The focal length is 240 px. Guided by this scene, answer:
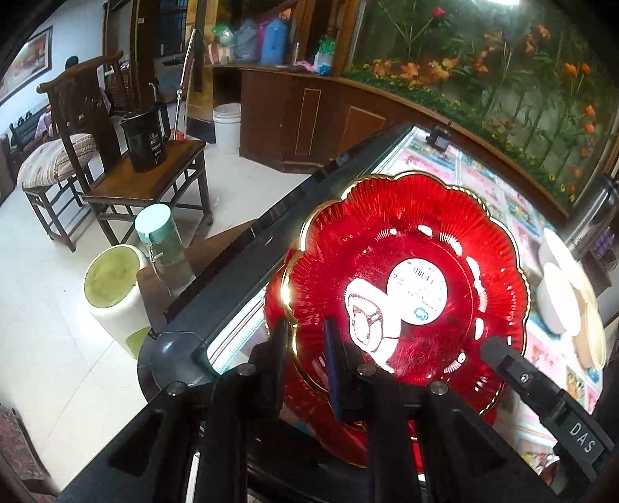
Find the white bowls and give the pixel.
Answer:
[561, 298]

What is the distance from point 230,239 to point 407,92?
4.107 ft

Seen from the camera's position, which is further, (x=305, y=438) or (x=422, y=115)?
(x=422, y=115)

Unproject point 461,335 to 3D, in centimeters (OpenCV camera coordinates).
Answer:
(10.4, 4.9, 13.0)

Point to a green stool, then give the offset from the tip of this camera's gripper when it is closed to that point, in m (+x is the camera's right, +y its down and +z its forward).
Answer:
(112, 286), offset (-0.574, 0.038, 0.401)

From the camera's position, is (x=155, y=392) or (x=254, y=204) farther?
(x=254, y=204)

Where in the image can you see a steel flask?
(592, 217)

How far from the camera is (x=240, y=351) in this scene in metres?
0.16

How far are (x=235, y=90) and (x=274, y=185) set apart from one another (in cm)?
98.9

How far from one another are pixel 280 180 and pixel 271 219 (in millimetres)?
1397

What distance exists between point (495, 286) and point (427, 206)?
3.00 inches

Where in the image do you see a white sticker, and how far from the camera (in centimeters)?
[410, 279], 14.7 centimeters

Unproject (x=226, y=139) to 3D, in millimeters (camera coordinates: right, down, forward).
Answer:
(-625, -959, 1619)

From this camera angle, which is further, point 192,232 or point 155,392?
point 192,232

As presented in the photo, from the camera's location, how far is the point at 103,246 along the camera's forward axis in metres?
1.00

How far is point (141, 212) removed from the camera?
0.31m

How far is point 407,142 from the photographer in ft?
1.57

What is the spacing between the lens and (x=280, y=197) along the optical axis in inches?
56.64

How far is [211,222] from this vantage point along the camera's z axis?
3.989ft

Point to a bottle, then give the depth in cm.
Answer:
[163,240], 31.6 cm

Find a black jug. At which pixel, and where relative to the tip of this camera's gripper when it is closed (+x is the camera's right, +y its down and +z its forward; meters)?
(147, 136), offset (-0.565, -0.484, 0.489)

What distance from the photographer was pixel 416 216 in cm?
14.9

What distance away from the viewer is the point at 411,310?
0.14m
